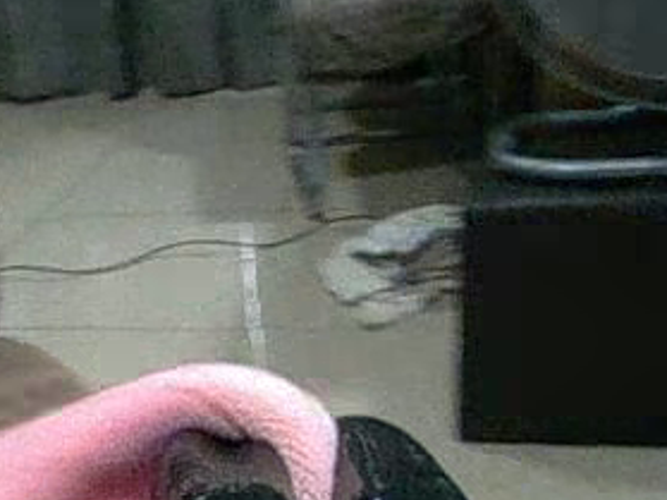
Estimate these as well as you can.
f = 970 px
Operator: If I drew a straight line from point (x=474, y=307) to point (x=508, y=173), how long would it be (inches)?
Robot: ~5.6 inches
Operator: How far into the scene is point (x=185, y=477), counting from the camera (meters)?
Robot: ~0.085 meters
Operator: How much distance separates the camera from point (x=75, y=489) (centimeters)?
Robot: ~9.8 centimeters
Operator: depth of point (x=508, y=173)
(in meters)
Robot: ~1.064 meters
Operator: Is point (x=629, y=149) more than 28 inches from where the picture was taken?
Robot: Yep
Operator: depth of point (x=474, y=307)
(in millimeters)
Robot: ~1064 millimeters
